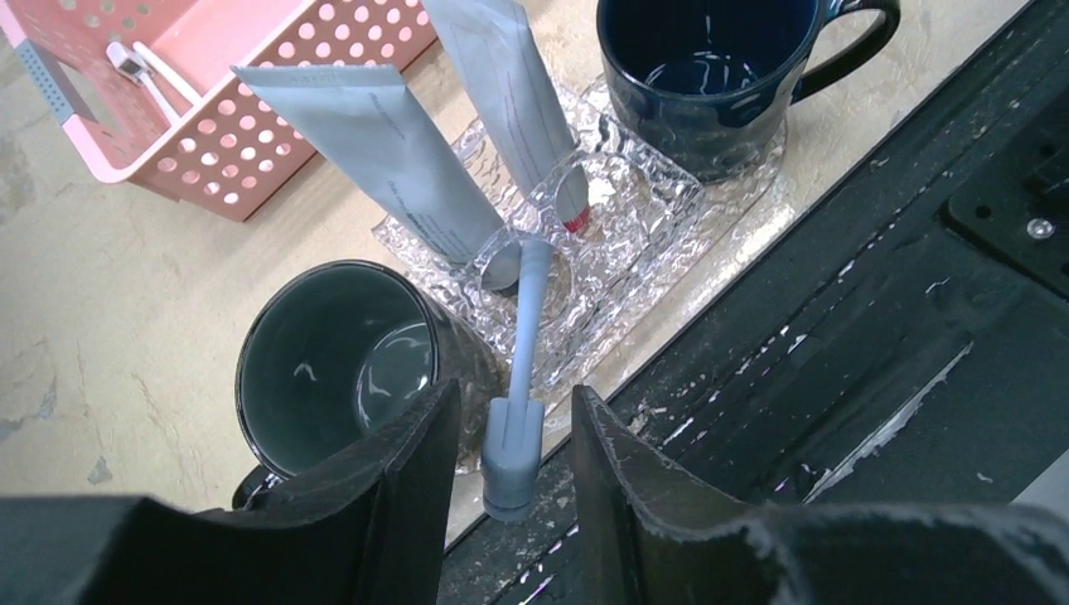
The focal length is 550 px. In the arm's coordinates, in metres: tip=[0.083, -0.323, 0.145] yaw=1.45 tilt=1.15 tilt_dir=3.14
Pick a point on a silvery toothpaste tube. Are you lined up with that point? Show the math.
Silvery toothpaste tube: at (351, 106)
Where the gripper would land if it went straight down: (519, 397)
Error right in the picture: about -0.036 m
Error up in the picture: about 0.071 m
Picture right, in the arm's axes = (cos(yaw), sin(yaw)) = (cos(1.45), sin(1.45)) = (0.121, 0.993)
Picture up, in the arm's axes = (-sin(yaw), cos(yaw)) = (-0.993, 0.121)
Move = error right * picture right + error up * picture up = -0.036 * (0.121, 0.993) + 0.071 * (-0.993, 0.121) = (-0.075, -0.027) m
Goal = tip + move = (0.083, -0.323) + (-0.075, -0.027) = (0.008, -0.350) m
Distance to move = sqrt((-0.075)^2 + (-0.027)^2) = 0.080 m
Lined up (within 0.02 m)? 0.080 >= 0.02, so no
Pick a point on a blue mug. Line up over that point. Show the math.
Blue mug: at (702, 57)
Where the gripper would land if it went straight down: (519, 397)
Error right in the picture: about 0.068 m
Error up in the picture: about 0.194 m
Picture right, in the arm's axes = (cos(yaw), sin(yaw)) = (cos(1.45), sin(1.45)) = (0.121, 0.993)
Picture up, in the arm's axes = (-sin(yaw), cos(yaw)) = (-0.993, 0.121)
Move = error right * picture right + error up * picture up = 0.068 * (0.121, 0.993) + 0.194 * (-0.993, 0.121) = (-0.184, 0.091) m
Goal = tip + move = (0.083, -0.323) + (-0.184, 0.091) = (-0.101, -0.232) m
Distance to move = sqrt((-0.184)^2 + 0.091^2) = 0.205 m
Lined up already (within 0.02 m)? 0.205 >= 0.02, so no
